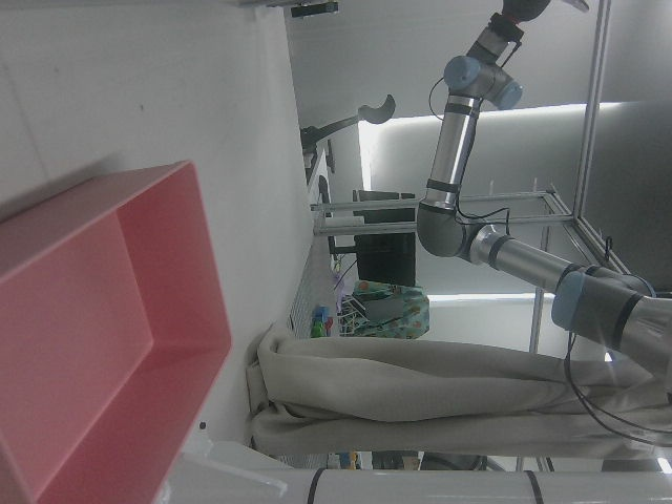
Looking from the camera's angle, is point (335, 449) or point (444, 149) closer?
point (335, 449)

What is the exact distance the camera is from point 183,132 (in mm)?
719

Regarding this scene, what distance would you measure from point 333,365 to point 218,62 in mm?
604

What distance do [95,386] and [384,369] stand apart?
0.589m

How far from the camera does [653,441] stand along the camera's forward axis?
33.91 inches

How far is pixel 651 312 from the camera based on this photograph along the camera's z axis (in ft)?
2.696

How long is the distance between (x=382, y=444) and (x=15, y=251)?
0.788 meters

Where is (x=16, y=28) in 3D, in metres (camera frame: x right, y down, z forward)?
(-0.271, -0.186, 0.404)

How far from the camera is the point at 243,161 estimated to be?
99.7cm

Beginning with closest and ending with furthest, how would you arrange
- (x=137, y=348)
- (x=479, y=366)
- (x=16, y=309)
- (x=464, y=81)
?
(x=16, y=309) → (x=137, y=348) → (x=479, y=366) → (x=464, y=81)

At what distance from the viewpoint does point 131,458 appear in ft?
1.441

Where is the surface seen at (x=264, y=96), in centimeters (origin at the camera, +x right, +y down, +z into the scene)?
(-18.1, -37.4, 117.8)

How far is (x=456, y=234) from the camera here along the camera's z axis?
1212 mm

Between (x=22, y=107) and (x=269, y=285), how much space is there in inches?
30.33

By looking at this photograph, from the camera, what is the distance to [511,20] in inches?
43.65

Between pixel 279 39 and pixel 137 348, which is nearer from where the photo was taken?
pixel 137 348

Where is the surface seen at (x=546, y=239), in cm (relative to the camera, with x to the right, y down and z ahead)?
(85.5, -4.1, 199.2)

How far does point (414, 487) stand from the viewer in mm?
576

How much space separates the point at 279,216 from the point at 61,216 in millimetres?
921

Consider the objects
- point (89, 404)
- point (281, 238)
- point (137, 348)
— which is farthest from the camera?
point (281, 238)

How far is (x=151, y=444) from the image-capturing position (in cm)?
45.3

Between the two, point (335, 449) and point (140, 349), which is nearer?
point (140, 349)

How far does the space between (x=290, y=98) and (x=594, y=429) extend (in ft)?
3.830
